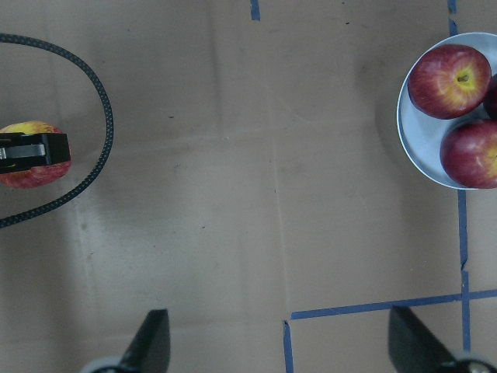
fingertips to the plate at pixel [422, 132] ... 20 cm right; 10 cm up; 29 cm forward
